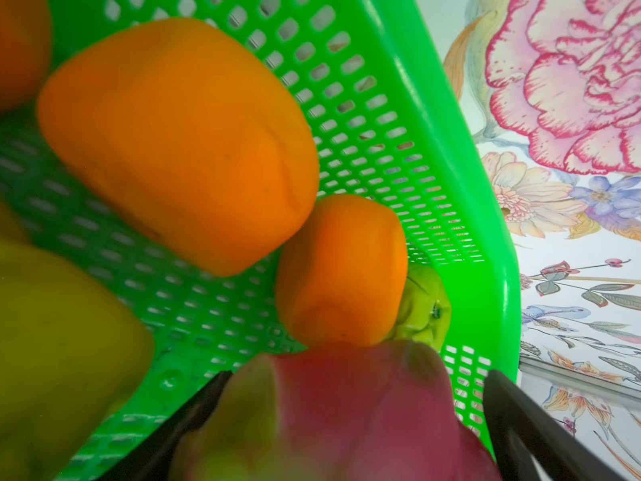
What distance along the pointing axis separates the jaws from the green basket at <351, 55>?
Estimated 0.039m.
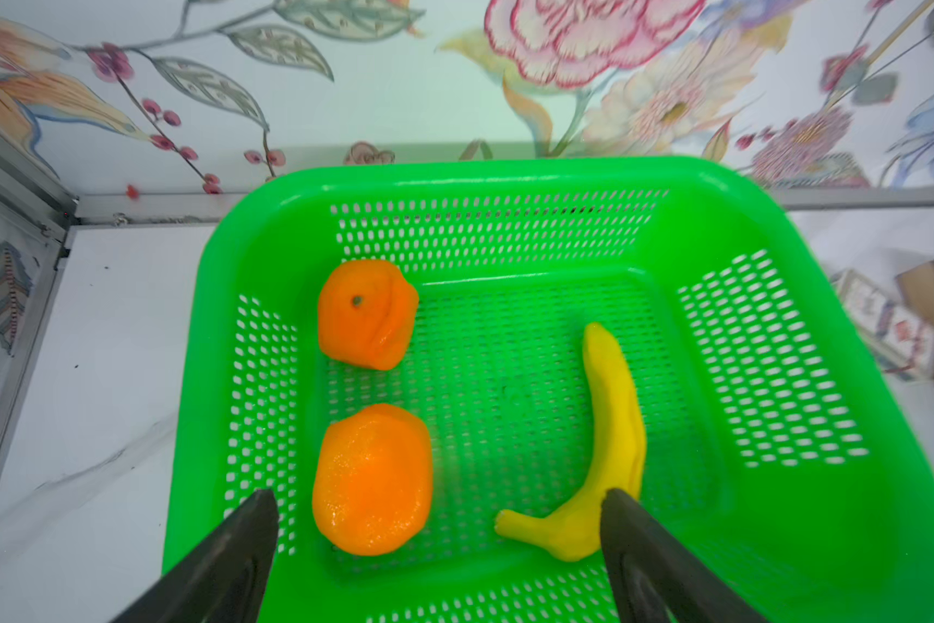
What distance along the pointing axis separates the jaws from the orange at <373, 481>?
Estimated 0.077m.
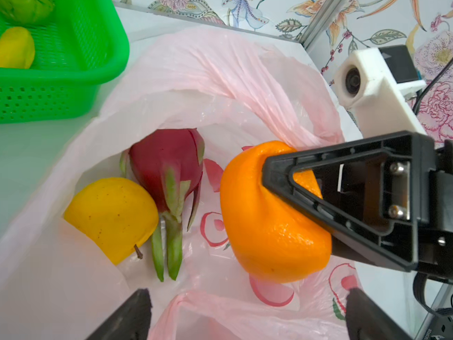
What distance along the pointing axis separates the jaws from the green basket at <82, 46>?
Estimated 0.303m.
